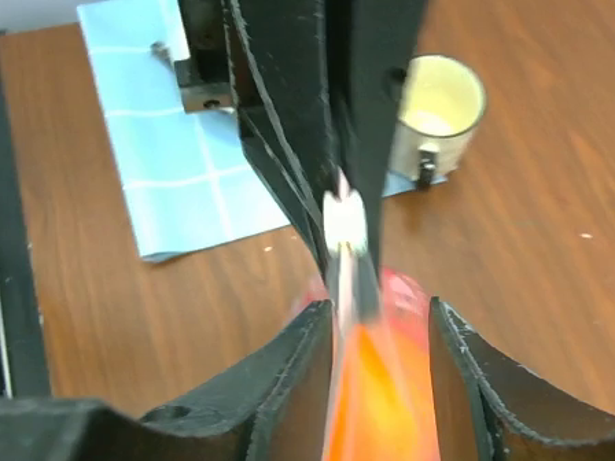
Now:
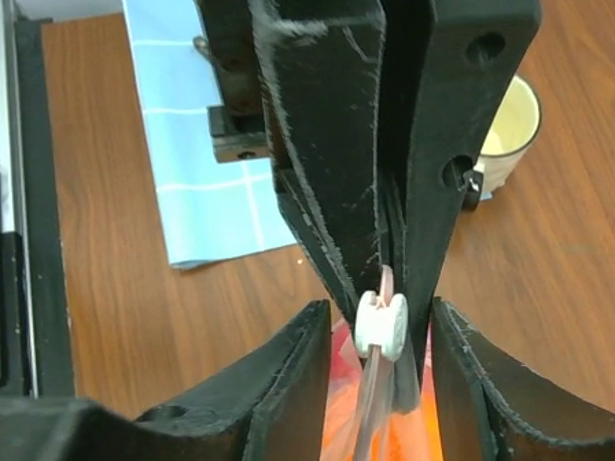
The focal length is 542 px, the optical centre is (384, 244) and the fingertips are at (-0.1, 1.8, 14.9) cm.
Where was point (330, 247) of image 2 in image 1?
[290, 164]
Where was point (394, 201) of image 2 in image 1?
[343, 115]
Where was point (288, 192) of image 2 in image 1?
[252, 133]
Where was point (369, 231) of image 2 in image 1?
[322, 138]
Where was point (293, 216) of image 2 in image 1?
[257, 156]
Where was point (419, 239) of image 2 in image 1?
[366, 150]
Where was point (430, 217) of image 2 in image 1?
[375, 127]
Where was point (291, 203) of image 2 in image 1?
[255, 144]
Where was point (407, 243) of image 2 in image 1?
[356, 152]
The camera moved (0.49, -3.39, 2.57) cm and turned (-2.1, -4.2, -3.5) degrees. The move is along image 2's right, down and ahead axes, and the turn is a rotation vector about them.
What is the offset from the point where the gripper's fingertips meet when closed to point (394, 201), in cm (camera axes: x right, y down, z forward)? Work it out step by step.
Same point in image 1: (343, 115)
Lens distortion: small
With the camera's turn undone = (343, 115) rotated by (2.1, 4.2, 3.5) degrees = (391, 93)
Shift in y = 93 - 201 = -108 px
Pixels from centre = 93 - 244 = -151 px
Depth = (focal length * move down - pixels from centre * move ahead) / shift = (542 * (-3.39) - (-151) * 2.57) / (-108) = (-1837.38 - (-388.07)) / (-108) = -1449.31 / (-108) = 13.4 cm
Right of the camera = (x - centre x) * depth / focal length = (394 - 384) * 13.4 / 542 = 0.2 cm
Down from the camera = (y - centre y) * depth / focal length = (201 - 244) * 13.4 / 542 = -1.1 cm
Offset = (right, down, depth) - fingertips = (0.2, -1.1, 13.4) - (-0.1, 1.8, 14.9) = (0.3, -2.9, -1.5) cm
Is that point where the fingertips would close? no
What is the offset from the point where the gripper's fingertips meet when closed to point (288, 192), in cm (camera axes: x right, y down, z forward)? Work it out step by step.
Same point in image 1: (252, 133)
Lens distortion: small
With the camera's turn undone = (252, 133) rotated by (2.1, 4.2, 3.5) degrees = (300, 107)
Shift in y = 107 - 192 = -85 px
Pixels from centre = 107 - 244 = -137 px
Depth = (focal length * move down - pixels from centre * move ahead) / shift = (542 * (-3.39) - (-137) * 2.57) / (-85) = (-1837.38 - (-352.09)) / (-85) = -1485.29 / (-85) = 17.5 cm
Right of the camera = (x - centre x) * depth / focal length = (288 - 384) * 17.5 / 542 = -3.1 cm
Down from the camera = (y - centre y) * depth / focal length = (192 - 244) * 17.5 / 542 = -1.7 cm
Offset = (right, down, depth) - fingertips = (-3.1, -1.7, 17.5) - (-0.1, 1.8, 14.9) = (-3.0, -3.5, 2.6) cm
Is that point where the fingertips would close? no
